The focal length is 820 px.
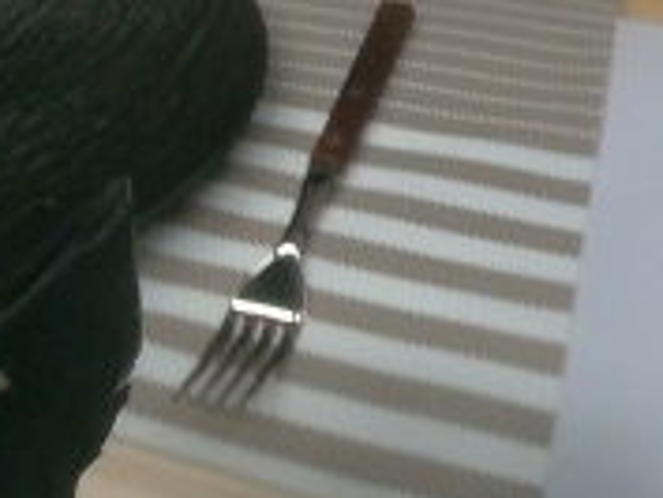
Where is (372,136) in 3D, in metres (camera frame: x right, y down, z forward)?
(0.016, -0.043, 0.306)

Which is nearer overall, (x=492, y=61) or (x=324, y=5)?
(x=492, y=61)

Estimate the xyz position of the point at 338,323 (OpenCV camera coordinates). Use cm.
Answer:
(0.3, 2.3, 25.8)

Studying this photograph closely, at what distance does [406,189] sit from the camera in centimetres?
28.9

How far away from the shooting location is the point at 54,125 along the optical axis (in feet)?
1.023

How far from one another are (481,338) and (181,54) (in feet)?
0.546

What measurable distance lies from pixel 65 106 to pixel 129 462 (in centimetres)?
15.3

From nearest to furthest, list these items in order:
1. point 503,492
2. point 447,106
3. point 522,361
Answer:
point 503,492
point 522,361
point 447,106

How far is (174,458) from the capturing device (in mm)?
225

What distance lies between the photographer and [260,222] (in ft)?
0.935

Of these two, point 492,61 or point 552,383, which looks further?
point 492,61

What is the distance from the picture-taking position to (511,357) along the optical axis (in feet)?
0.804

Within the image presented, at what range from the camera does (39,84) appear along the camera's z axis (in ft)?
1.077

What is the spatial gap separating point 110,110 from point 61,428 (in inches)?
9.93

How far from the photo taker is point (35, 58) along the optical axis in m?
0.338

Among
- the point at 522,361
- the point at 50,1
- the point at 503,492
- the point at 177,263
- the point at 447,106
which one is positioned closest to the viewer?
the point at 503,492

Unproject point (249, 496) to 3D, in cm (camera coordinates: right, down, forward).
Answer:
(-2.1, 6.3, 21.6)

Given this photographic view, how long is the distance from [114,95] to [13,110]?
0.040 meters

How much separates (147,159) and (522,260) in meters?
0.133

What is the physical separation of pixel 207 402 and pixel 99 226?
0.168 metres

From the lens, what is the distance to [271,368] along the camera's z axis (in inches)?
9.85

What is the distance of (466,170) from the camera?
0.954 ft

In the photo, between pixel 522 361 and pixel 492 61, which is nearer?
pixel 522 361
